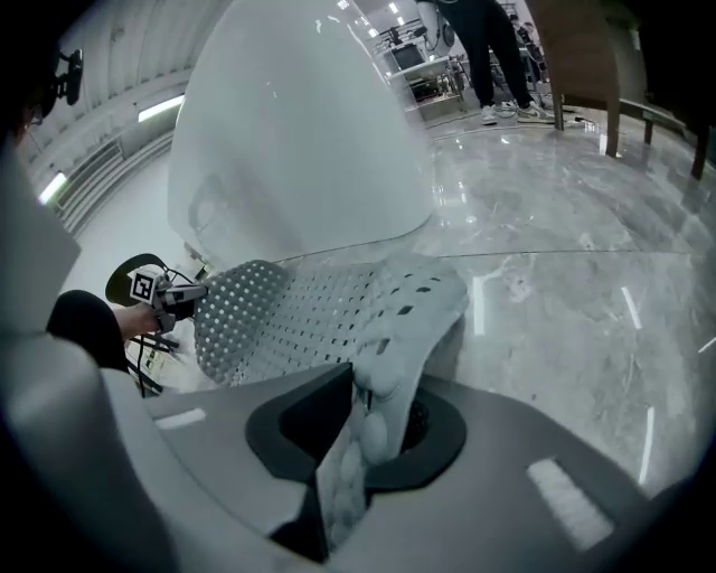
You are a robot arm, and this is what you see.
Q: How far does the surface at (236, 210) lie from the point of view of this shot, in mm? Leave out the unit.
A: 453
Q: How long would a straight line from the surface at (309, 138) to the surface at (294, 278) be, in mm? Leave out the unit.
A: 360
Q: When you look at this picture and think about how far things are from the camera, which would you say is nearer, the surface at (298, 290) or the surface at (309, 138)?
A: surface at (309, 138)
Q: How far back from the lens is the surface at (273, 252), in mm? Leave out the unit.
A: 594
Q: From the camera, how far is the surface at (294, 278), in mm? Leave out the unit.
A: 483
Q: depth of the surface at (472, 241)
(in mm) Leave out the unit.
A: 268
